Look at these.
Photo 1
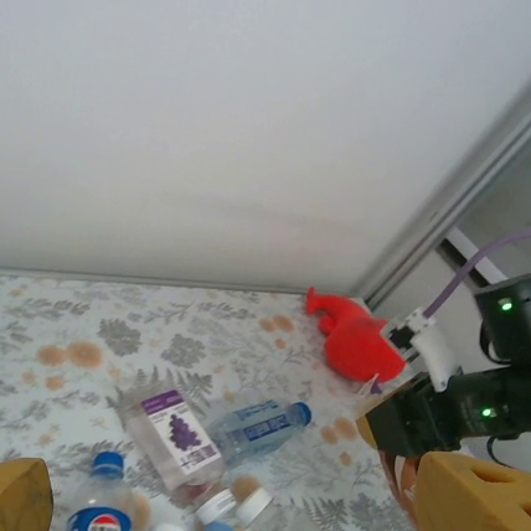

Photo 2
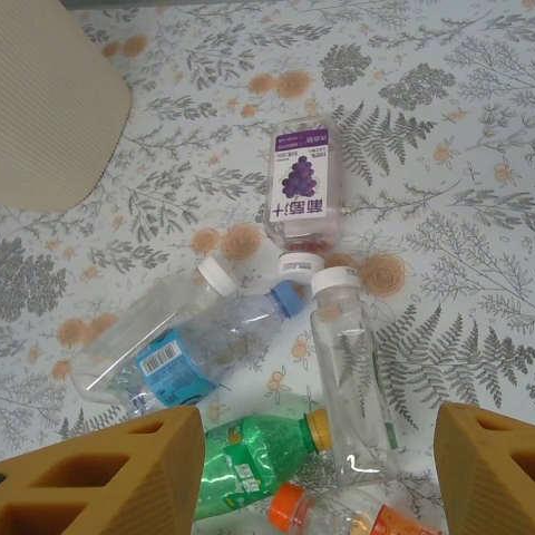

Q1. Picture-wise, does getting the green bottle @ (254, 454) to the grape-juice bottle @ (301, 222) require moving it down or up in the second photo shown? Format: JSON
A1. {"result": "up"}

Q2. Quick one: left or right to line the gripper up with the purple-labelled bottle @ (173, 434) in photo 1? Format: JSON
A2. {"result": "left"}

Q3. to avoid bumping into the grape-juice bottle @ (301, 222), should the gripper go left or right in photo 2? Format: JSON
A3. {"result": "right"}

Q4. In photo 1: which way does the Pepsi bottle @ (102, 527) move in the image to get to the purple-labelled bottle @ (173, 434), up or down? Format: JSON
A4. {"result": "up"}

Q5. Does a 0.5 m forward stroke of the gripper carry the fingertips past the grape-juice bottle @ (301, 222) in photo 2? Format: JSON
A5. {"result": true}

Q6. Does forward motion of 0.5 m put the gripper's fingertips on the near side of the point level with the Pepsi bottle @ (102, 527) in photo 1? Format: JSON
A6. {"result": false}

